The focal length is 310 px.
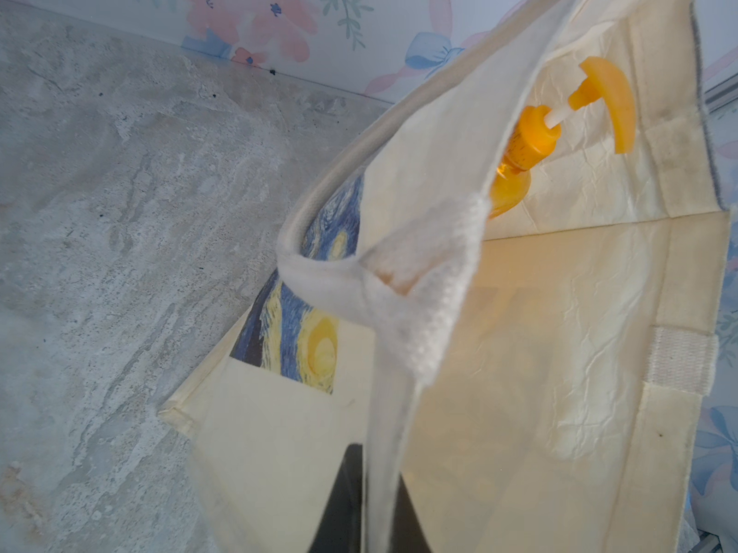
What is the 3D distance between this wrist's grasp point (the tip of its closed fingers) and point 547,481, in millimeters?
205

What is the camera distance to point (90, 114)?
0.974 feet

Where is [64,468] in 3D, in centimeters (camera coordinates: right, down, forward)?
(-23.2, 13.7, 23.3)

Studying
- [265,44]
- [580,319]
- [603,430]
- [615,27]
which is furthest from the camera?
[265,44]

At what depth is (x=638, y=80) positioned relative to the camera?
18.4 cm

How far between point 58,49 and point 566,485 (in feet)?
1.843

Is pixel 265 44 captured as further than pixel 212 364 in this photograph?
Yes

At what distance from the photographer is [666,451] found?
0.657 feet

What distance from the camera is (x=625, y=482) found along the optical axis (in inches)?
8.09

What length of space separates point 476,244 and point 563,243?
0.268 meters

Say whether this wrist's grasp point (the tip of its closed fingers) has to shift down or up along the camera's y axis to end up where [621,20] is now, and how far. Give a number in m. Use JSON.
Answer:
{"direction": "up", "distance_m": 0.184}

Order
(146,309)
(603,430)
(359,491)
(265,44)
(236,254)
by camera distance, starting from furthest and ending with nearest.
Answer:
(265,44)
(236,254)
(146,309)
(603,430)
(359,491)

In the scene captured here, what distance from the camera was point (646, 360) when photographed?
22.3cm

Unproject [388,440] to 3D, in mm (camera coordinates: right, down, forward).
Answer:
(5, 36, 73)

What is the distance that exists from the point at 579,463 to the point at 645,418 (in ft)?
0.176

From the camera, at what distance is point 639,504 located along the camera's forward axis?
19.6 cm

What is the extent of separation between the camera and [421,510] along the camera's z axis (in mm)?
232

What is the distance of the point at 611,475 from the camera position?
21.1 centimetres

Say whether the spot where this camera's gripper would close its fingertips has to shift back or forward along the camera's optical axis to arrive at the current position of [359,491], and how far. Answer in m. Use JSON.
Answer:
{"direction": "back", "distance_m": 0.021}

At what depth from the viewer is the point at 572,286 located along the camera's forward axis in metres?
0.271

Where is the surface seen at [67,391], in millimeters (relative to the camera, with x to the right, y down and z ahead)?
(-239, 85, 244)

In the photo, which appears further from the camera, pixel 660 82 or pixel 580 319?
pixel 580 319

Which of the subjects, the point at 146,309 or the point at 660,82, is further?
the point at 146,309

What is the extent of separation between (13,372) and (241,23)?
0.379 meters

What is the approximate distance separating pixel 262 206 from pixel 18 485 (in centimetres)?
28.2

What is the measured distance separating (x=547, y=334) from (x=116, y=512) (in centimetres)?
37.6

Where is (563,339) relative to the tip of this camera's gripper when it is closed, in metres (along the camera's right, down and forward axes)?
(0.164, -0.002, 0.166)
